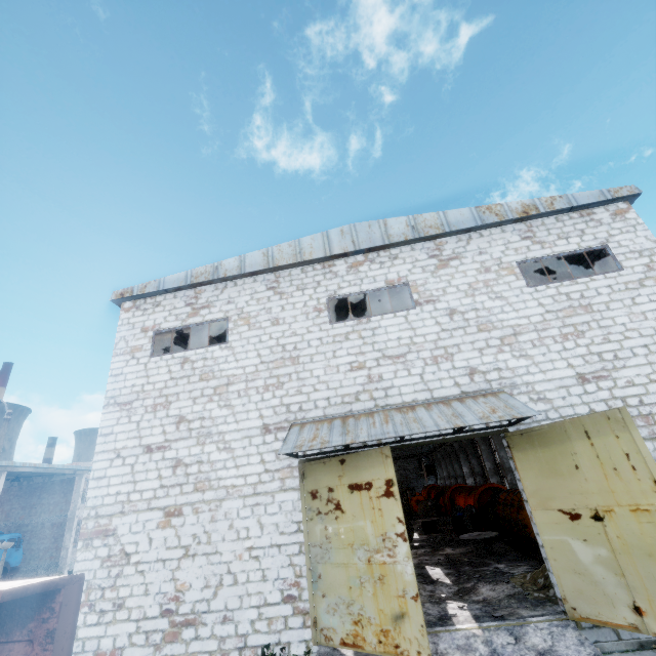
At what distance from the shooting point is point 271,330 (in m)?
11.2

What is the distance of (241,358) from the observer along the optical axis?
1091cm

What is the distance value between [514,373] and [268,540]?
8.10 meters

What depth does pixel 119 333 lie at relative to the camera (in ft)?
39.8

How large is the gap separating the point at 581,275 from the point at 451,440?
1008 centimetres

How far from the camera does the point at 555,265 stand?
1442cm

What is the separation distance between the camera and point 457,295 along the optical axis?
1066 centimetres

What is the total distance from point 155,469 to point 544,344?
12.1 metres

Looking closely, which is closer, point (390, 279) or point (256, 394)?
point (256, 394)

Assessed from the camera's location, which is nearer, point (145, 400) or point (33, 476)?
point (145, 400)

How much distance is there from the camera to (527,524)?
12.7 metres

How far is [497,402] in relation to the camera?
8398 millimetres

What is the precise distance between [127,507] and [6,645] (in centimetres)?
848

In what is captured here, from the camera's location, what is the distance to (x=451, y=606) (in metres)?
8.86

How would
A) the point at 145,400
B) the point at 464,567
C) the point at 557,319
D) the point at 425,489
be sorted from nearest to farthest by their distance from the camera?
the point at 557,319 → the point at 145,400 → the point at 464,567 → the point at 425,489

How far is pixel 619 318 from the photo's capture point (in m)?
9.55

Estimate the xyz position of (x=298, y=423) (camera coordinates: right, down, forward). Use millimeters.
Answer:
(-852, 2794, 9562)

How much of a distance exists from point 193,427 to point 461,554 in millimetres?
12536

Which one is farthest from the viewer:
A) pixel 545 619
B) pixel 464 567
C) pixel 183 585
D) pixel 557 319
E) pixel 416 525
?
pixel 416 525

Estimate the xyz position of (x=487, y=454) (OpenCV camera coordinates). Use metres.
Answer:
(13.84, 10.99, 28.48)

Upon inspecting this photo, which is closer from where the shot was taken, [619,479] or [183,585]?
[619,479]

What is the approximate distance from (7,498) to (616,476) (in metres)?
44.9

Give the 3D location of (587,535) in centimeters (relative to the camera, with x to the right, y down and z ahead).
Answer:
(548, 438, 692)
